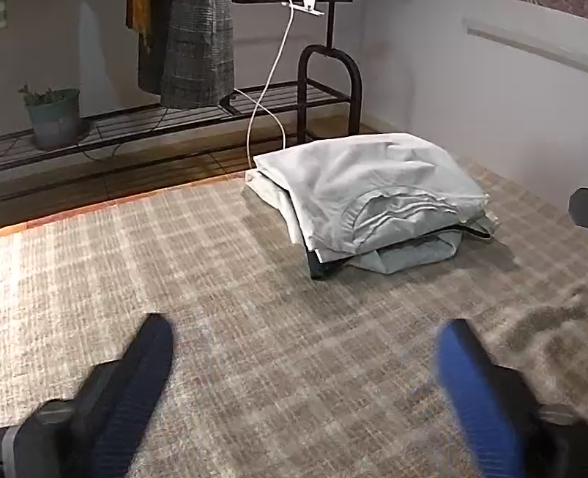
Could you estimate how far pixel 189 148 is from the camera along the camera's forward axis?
142.7cm

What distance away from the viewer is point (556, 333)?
15.31 inches

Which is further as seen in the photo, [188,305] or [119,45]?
[119,45]

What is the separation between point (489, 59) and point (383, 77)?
50.8cm

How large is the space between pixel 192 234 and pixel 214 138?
104.2 cm

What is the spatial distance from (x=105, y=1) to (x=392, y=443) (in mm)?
1420

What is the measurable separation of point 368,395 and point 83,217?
0.427m

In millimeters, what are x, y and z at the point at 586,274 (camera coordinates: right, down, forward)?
(364, 49, 478)

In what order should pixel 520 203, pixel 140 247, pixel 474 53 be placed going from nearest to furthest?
1. pixel 140 247
2. pixel 520 203
3. pixel 474 53

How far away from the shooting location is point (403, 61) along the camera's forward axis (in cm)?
148.0

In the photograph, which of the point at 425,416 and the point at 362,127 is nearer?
the point at 425,416

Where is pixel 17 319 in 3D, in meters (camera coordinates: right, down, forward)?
(-0.281, 0.086, 0.392)

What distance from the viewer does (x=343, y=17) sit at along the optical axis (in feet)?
5.184

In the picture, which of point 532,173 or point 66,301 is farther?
point 532,173

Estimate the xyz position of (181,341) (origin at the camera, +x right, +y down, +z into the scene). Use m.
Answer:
(-0.101, 0.093, 0.389)

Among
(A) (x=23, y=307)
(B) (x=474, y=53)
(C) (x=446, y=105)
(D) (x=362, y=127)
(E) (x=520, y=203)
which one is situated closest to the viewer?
(A) (x=23, y=307)

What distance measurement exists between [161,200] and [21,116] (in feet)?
3.257

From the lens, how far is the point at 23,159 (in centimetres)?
93.4

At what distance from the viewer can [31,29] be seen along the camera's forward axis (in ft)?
3.604

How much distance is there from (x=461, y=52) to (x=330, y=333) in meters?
1.174

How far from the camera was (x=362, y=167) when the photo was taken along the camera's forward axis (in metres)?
0.555

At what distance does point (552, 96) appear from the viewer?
3.342ft

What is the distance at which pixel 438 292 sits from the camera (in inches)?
17.63
